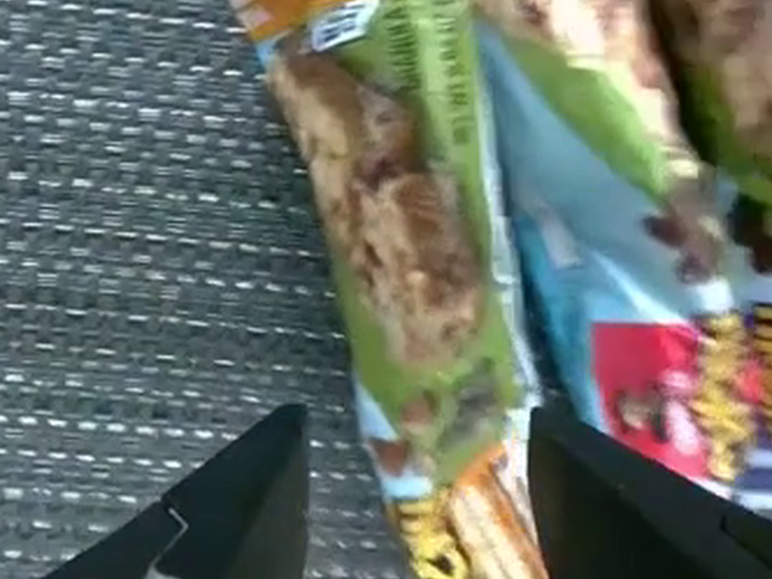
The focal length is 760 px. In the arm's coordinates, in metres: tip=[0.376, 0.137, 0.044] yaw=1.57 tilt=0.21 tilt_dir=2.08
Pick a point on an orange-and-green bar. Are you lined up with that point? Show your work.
Orange-and-green bar: pixel (401, 266)
Where the gripper would land: (409, 422)
Error right in the image ≈ -0.002 m
Error up in the image ≈ 0.025 m
Image right, in the arm's axes = (cos(yaw), sin(yaw)) = (cos(1.57), sin(1.57)) = (0.001, 1.000)
Image up, in the arm's axes = (-sin(yaw), cos(yaw)) = (-1.000, 0.001)
Move = error right · image right + error up · image up = -0.002 · (0.001, 1.000) + 0.025 · (-1.000, 0.001) = (-0.025, -0.002) m
Goal = tip + move = (0.376, 0.137) + (-0.025, -0.002) = (0.351, 0.135) m
Length of the move = √((-0.025)² + (-0.002)²) = 0.025 m
Lined up (within 0.02 m)? 0.025 ≥ 0.02, so no
